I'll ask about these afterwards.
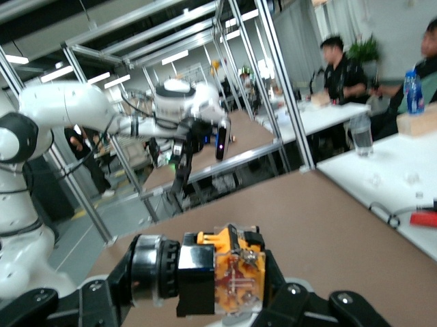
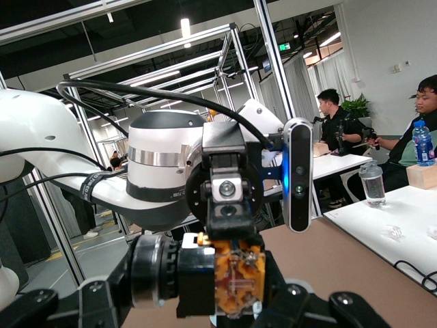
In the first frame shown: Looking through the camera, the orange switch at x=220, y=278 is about 127 millimetres away.
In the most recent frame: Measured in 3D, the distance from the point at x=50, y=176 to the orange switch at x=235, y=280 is 368 millimetres.
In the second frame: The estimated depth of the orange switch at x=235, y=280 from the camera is 123 millimetres.
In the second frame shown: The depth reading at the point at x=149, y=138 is 282 millimetres.
